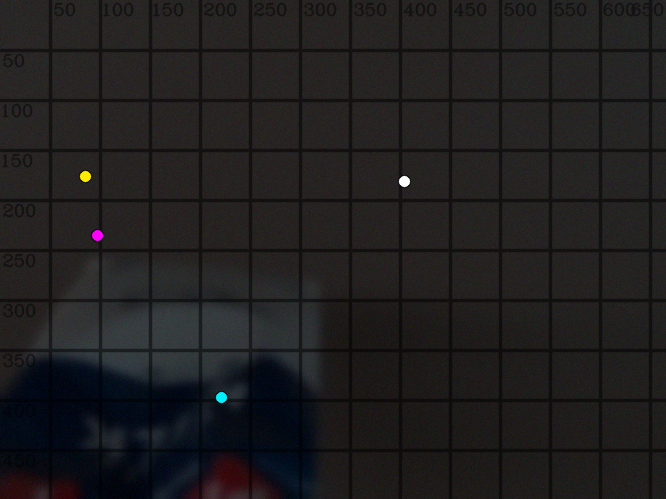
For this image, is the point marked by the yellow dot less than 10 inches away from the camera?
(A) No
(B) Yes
(A)
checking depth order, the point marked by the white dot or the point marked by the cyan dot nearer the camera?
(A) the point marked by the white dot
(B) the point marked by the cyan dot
(B)
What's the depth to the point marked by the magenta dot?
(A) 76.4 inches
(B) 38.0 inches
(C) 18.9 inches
(C)
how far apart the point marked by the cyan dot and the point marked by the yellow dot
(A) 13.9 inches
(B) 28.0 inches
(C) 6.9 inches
(A)
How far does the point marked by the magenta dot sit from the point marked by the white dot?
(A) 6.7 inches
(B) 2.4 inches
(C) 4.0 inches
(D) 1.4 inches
(A)
